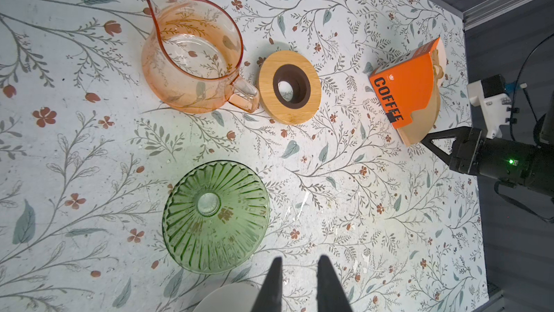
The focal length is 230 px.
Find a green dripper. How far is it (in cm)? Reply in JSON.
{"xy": [215, 217], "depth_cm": 27.8}
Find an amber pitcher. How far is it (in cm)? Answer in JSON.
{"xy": [189, 53], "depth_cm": 29.1}
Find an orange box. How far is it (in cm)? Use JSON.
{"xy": [404, 86], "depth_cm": 40.4}
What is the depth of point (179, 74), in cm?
20.5
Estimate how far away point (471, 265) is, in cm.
56.3
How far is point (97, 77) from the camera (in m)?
0.24
